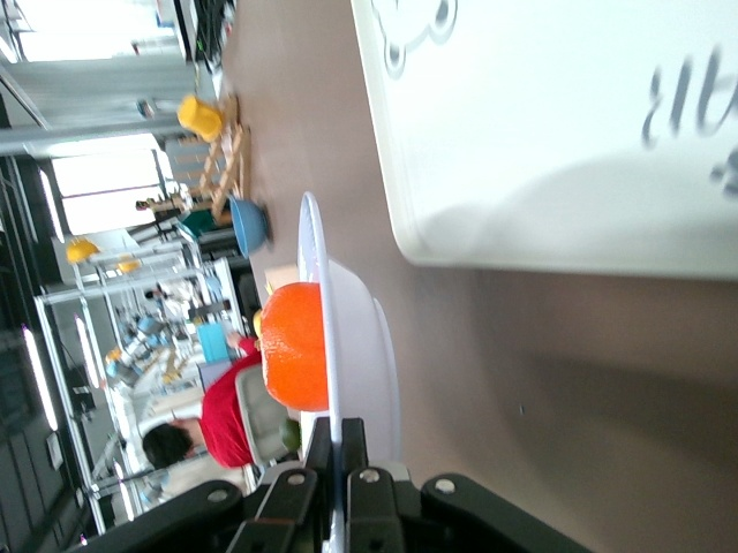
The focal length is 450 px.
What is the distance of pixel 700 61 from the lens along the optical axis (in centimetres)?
16.9

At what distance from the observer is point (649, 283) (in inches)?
8.24

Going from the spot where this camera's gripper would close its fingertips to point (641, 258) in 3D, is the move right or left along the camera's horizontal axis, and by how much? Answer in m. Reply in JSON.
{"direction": "right", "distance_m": 0.135}

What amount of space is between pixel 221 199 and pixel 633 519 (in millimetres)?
1034

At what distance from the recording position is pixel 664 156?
7.39 inches

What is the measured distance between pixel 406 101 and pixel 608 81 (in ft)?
0.598

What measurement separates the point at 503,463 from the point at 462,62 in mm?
297

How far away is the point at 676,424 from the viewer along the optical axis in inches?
8.39

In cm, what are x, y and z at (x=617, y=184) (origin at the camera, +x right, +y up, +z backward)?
(11.6, 4.4, -21.0)

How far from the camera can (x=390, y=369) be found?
19.0 cm

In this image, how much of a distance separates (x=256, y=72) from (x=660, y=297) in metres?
0.747

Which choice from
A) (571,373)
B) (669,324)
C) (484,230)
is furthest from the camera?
(484,230)

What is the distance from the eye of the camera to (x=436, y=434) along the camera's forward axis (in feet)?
1.481

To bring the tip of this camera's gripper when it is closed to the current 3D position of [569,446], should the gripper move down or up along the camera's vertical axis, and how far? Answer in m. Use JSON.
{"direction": "down", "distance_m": 0.047}

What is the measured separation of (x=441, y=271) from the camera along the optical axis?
375mm

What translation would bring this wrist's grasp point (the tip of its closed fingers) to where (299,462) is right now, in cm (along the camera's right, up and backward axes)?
(-1.2, 0.3, 2.6)

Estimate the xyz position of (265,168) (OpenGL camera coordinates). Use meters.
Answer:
(-0.207, 0.214, -0.872)

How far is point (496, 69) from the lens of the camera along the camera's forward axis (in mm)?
263

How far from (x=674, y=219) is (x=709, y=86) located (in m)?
0.052

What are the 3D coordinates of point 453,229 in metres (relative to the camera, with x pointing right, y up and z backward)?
(0.062, 0.037, -0.337)

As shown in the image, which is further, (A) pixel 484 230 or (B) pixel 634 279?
(A) pixel 484 230

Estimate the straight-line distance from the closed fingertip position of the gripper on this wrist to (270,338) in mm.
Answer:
58

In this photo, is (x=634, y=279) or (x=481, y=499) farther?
(x=634, y=279)

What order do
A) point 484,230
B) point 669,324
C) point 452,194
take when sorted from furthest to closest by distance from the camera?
point 452,194, point 484,230, point 669,324

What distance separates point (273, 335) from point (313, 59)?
0.439m

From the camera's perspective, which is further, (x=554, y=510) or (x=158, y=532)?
(x=554, y=510)

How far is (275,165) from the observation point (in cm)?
80.0
